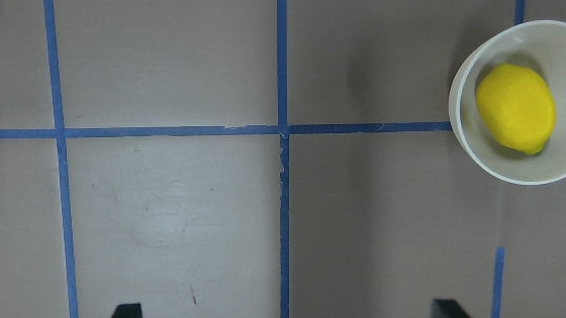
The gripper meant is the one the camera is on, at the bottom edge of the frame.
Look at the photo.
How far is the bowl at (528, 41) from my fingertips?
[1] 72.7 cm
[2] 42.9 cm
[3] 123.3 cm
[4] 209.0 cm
[2]
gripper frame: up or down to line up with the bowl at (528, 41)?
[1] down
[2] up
[2]
